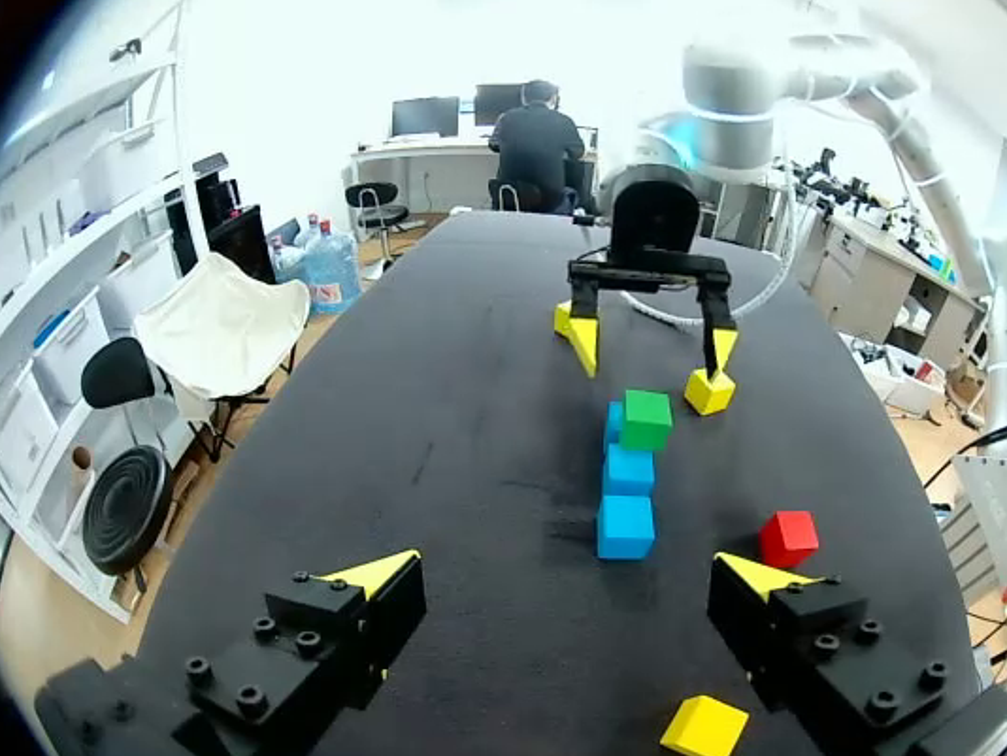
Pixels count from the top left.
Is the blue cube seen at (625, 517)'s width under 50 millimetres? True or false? True.
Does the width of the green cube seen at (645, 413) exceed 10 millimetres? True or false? True.
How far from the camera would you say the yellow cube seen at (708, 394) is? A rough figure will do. 331 millimetres.
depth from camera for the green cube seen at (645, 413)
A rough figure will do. 256 millimetres.
